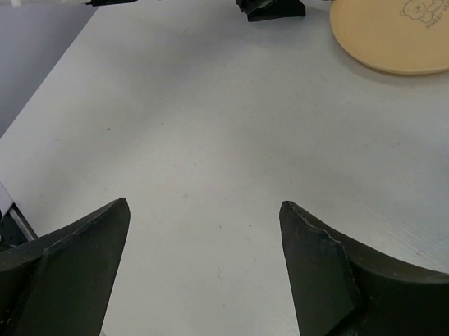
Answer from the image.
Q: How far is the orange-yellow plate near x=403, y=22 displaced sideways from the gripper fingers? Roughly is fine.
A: Right 223 millimetres
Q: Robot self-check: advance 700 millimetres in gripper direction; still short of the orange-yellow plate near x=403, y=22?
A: No
